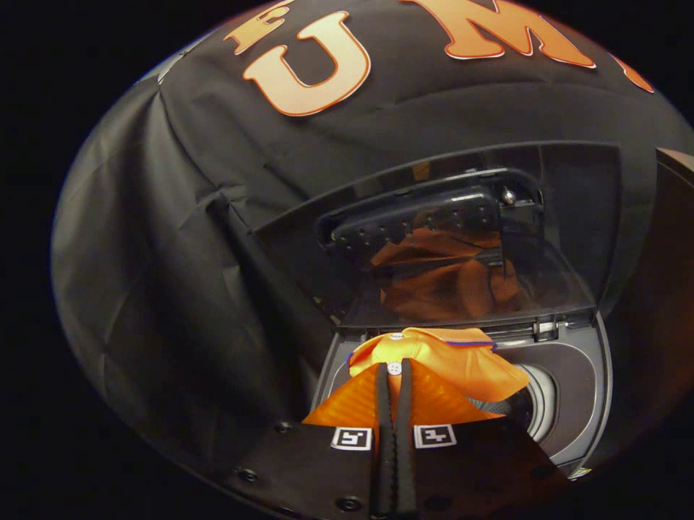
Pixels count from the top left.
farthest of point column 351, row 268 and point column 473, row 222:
point column 351, row 268
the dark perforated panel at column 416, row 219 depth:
16.2 centimeters
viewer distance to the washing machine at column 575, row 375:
13.6 centimeters
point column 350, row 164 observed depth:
50.7 centimeters
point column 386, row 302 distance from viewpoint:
26.7 centimeters
